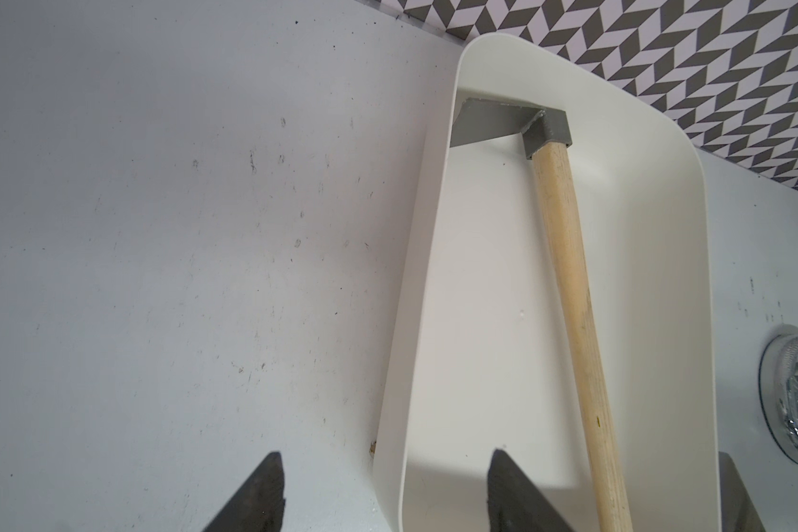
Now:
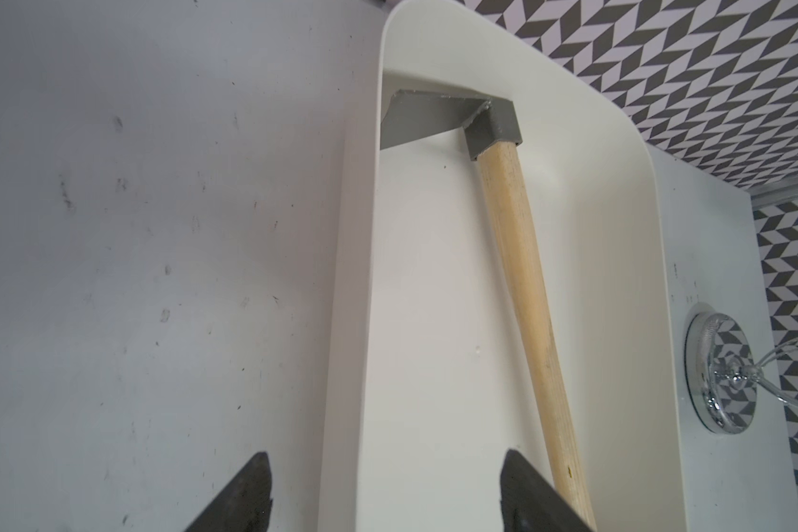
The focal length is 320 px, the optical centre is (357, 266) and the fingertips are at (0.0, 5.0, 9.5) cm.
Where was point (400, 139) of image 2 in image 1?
[467, 140]
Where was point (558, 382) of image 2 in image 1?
[592, 343]
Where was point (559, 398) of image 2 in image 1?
[590, 359]
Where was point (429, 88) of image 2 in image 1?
[492, 98]
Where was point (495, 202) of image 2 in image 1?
[544, 190]
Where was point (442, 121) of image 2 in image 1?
[503, 126]
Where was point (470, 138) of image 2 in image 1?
[526, 142]
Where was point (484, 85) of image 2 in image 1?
[541, 99]
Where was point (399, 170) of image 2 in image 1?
[464, 166]
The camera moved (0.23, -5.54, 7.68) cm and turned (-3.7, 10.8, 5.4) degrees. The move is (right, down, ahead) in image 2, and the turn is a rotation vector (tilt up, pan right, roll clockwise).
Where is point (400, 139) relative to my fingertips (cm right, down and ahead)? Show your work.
In image 1: (467, 140)
Lens distortion: small, but non-square pixels can throw off triangulation
Estimated depth ≈ 25.5 cm
Right of the camera ≈ 3.4 cm
Down from the camera ≈ -9.6 cm
From the fingertips = (right, down, depth) - fingertips = (3.4, -9.6, 25.5) - (0.0, 5.0, 9.5) = (3.4, -14.6, 16.0) cm
If I closed now, would that point be between the fingertips? no
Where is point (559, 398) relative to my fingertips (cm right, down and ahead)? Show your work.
In image 1: (590, 359)
Lens distortion: small
Without the rotation = (590, 359) rotated by (3.7, -10.8, -5.4) degrees = (511, 311)
Shift in y = 311 - 398 = -87 px
Pixels from centre = 311 - 266 = 45 px
Depth = (focal length * move down - pixels from centre * move ahead) / shift = (320 * (-5.54) - 45 * 7.68) / (-87) = (-1772.8 - 345.6) / (-87) = -2118.4 / (-87) = 24.3 cm
Right of the camera ≈ 15.3 cm
Down from the camera ≈ 9.4 cm
From the fingertips = (right, down, depth) - fingertips = (15.3, 9.4, 24.3) - (0.0, 5.0, 9.5) = (15.3, 4.4, 14.8) cm
If I closed now, would that point be between the fingertips? no
